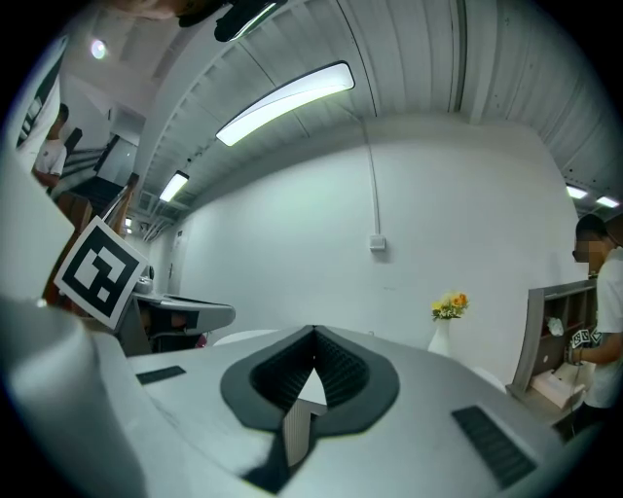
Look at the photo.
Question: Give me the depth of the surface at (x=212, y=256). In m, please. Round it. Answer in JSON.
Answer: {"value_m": 1.60}

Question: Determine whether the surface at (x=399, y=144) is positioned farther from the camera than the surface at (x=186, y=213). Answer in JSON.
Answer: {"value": false}

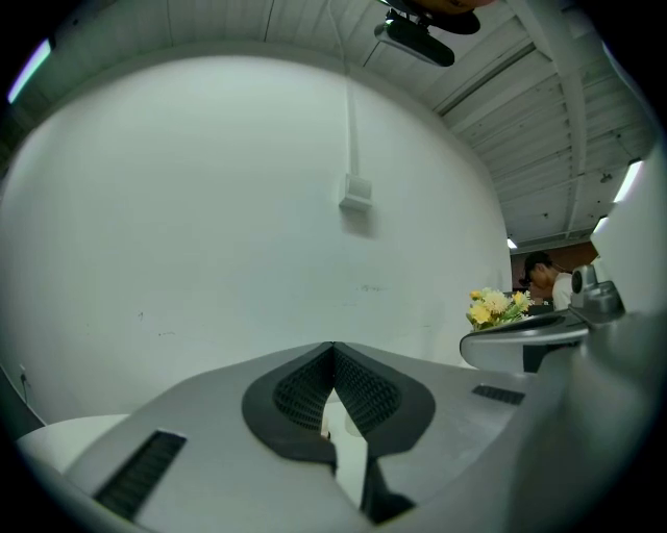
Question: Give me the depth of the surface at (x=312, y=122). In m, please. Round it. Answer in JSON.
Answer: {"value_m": 0.42}

